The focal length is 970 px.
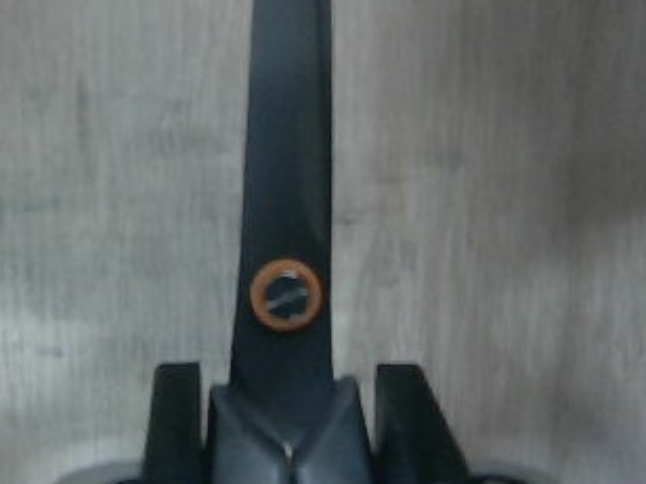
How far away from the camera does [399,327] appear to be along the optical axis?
0.642 ft

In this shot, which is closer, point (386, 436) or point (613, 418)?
point (386, 436)

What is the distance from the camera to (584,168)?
7.75 inches

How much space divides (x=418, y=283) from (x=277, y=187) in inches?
2.07

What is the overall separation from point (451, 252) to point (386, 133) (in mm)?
27

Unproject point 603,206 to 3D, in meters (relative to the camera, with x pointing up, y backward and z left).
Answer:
(0.007, -0.200, -0.055)

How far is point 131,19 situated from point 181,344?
0.063 meters

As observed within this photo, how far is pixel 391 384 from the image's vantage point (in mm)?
156

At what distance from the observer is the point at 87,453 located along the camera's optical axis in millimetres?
188

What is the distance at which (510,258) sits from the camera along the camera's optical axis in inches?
7.77

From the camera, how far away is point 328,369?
0.491ft

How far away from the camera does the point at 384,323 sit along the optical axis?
19.5cm

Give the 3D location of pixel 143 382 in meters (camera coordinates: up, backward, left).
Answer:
(-0.027, -0.188, 0.035)

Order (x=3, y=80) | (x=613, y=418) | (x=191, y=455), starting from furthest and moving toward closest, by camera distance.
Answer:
(x=613, y=418) → (x=3, y=80) → (x=191, y=455)

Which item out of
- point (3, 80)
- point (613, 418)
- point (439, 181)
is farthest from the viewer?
point (613, 418)

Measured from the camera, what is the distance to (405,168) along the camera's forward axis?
188 mm

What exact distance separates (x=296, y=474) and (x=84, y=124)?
0.073 meters

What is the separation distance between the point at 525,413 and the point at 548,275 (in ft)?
0.094

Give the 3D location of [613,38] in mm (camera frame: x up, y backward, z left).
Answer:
(40, -192, -56)

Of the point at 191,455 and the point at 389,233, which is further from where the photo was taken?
the point at 389,233

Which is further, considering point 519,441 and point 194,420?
point 519,441

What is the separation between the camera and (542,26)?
188mm
